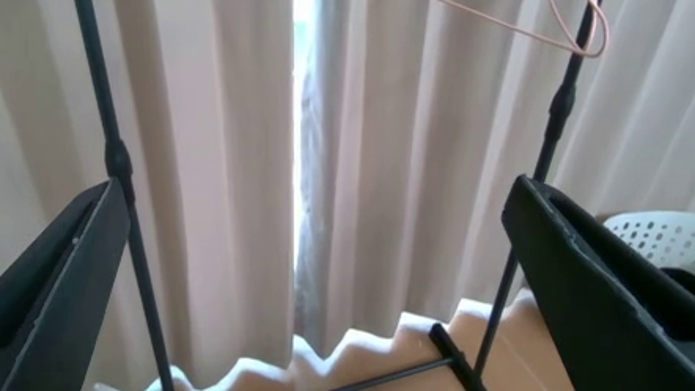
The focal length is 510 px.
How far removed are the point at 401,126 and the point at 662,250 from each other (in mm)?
980

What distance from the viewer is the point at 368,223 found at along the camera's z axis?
1.23 metres

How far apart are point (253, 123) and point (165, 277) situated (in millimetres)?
386

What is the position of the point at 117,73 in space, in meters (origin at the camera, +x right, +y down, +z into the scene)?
(-0.368, -0.196, 0.788)

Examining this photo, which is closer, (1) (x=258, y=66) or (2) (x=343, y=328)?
(1) (x=258, y=66)

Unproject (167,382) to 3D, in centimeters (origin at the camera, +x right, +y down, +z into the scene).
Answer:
(-33.6, 35.0, 91.1)

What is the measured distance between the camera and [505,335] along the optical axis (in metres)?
1.54

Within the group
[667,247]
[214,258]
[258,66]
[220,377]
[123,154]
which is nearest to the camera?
[123,154]

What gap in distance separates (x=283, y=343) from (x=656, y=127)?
42.41 inches

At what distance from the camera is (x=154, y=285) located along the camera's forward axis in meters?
1.05

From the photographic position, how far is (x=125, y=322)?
1084 mm

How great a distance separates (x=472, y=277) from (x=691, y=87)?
0.70 m

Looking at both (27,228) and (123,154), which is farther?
(27,228)

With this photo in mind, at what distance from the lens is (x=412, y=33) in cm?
95.8

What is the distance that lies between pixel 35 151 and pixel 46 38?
20.6cm

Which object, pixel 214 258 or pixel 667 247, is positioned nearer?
pixel 214 258

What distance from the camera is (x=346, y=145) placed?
3.414 ft

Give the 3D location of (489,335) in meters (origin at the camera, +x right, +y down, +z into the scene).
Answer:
(0.329, 0.332, 1.249)

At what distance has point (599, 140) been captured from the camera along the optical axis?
1.34m

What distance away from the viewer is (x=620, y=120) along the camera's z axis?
130.9 cm

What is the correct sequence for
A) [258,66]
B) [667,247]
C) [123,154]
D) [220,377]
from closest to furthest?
[123,154] < [258,66] < [220,377] < [667,247]

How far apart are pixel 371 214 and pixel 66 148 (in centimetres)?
66.7

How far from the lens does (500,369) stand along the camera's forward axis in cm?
143.6
